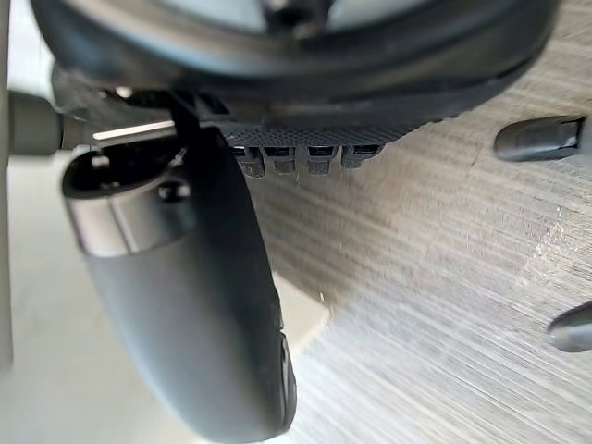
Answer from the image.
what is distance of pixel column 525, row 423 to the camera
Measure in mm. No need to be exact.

About 548 millimetres from the camera.

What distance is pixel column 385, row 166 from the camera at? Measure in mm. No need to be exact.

I'd say 612 millimetres.

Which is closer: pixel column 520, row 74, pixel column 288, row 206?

Going with pixel column 520, row 74.

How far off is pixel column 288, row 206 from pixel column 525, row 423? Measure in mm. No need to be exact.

approx 699 millimetres

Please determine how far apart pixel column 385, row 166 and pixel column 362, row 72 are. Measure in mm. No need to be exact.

Somewhere around 599 millimetres.

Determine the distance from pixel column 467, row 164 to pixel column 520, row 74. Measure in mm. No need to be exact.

Roughly 556 millimetres.

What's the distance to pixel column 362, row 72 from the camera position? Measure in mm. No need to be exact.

Roughly 50 millimetres from the viewpoint.

